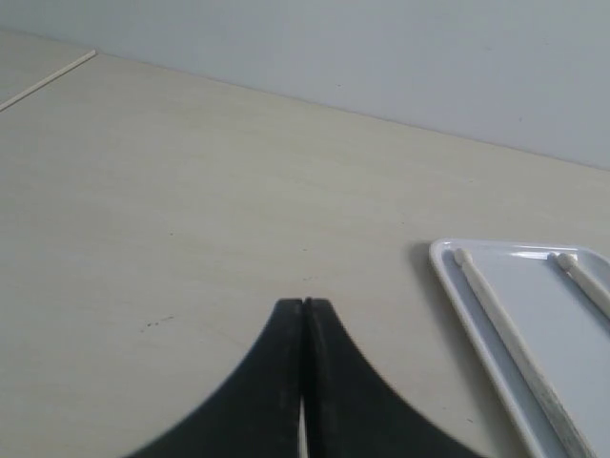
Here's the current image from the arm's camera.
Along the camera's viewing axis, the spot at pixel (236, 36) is 25.0 inches out.
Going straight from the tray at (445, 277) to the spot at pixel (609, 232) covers 10.0 inches.
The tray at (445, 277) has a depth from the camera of 16.0 inches.
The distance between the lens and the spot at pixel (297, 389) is 3.3 inches.
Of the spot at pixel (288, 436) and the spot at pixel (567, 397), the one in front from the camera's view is the spot at pixel (288, 436).
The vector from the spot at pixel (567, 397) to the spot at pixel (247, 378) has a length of 13.3 inches.
